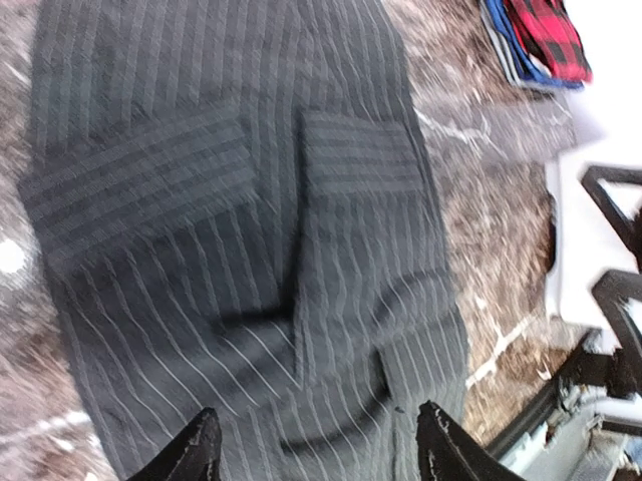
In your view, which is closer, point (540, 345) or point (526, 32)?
point (526, 32)

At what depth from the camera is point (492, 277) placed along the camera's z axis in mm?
306

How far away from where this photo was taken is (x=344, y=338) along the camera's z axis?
0.599ft

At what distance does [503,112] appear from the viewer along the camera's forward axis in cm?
34.6

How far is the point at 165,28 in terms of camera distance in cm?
16.5

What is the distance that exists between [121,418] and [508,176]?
406mm

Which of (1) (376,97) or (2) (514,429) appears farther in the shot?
(2) (514,429)

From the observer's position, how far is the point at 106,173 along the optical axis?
147 millimetres

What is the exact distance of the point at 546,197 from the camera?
392mm

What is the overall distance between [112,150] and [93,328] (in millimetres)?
88

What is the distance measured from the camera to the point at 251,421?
17.4 centimetres

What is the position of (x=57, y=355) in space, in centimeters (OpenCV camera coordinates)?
(-12.6, 5.6, 13.2)

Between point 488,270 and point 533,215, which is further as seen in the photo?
point 533,215

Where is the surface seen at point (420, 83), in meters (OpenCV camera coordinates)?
(0.095, -0.139, 0.270)

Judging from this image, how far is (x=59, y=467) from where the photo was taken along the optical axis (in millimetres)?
122

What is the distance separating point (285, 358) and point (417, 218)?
0.433 ft

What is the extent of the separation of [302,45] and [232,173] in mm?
113
